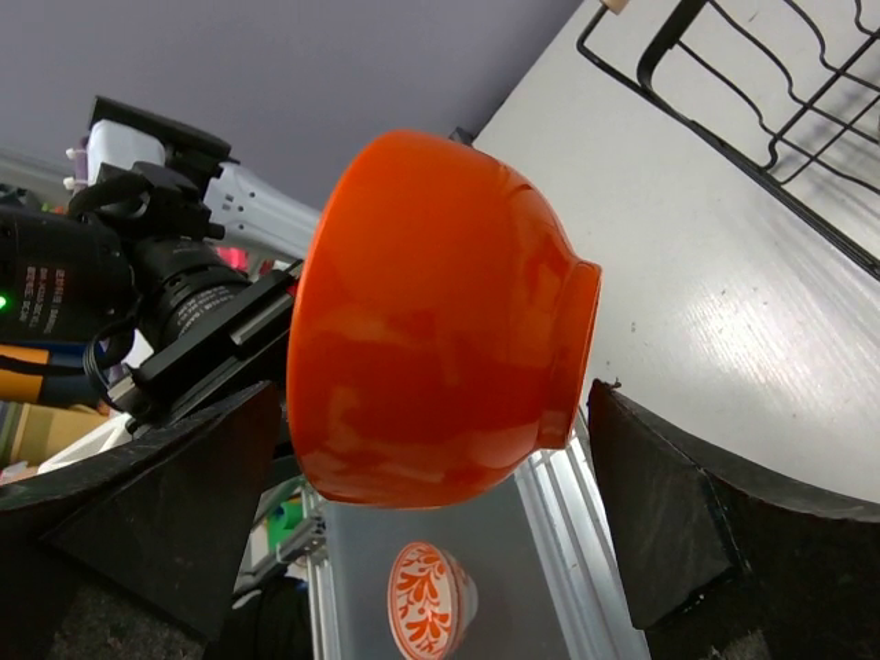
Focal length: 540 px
is the glossy orange bowl near x=447, y=299 close enough for the fingertips if they can only reach 10 centimeters? -> yes
Which way does the dish rack near x=827, y=90 have to go in the picture to reach the glossy orange bowl near x=447, y=299? Up or down? -> down
Alignment check: must the dish rack near x=827, y=90 move left or right in the picture to be in line with the fixed gripper? -> left
If the glossy orange bowl near x=447, y=299 stays put, does the dish rack near x=827, y=90 need a nudge closer to the camera or farther from the camera to meet it? -> closer
